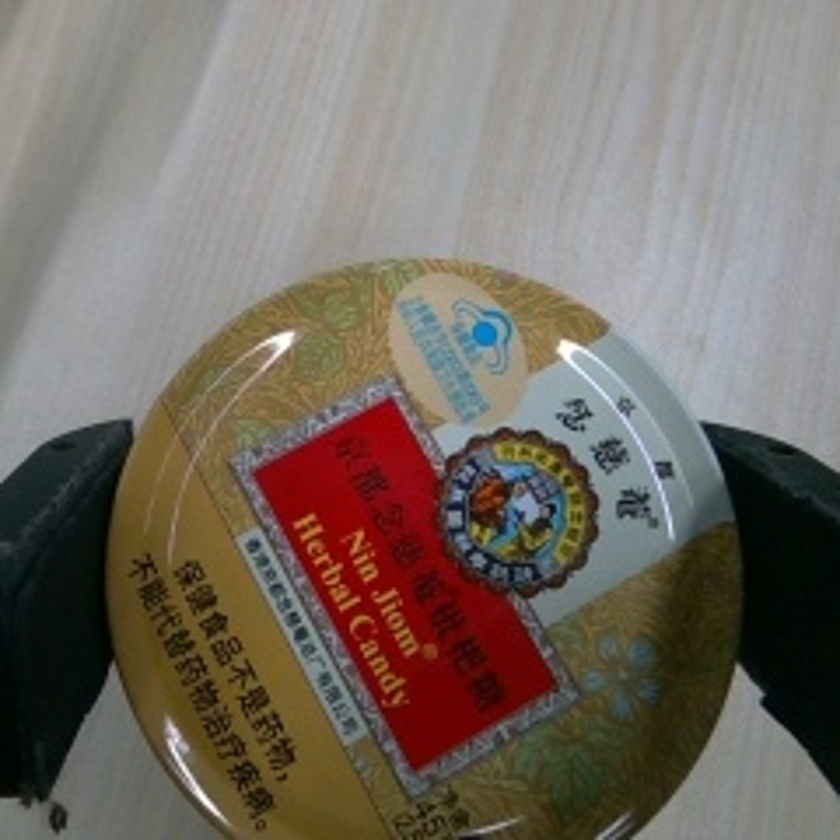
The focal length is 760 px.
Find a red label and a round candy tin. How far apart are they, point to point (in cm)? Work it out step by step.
Red label: pixel (453, 670), depth ≈ 7.6 cm
Round candy tin: pixel (421, 575), depth ≈ 7.7 cm
Offset across the image ≈ 1.0 cm
Depth offset = 7.7 - 7.6 = 0.1 cm
Distance = √(offset across the image² + depth offset²) = √(1.0² + 0.1²) = 1.0 cm
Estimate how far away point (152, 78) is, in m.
0.165
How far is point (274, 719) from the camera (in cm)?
7.6
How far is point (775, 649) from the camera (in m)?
0.081
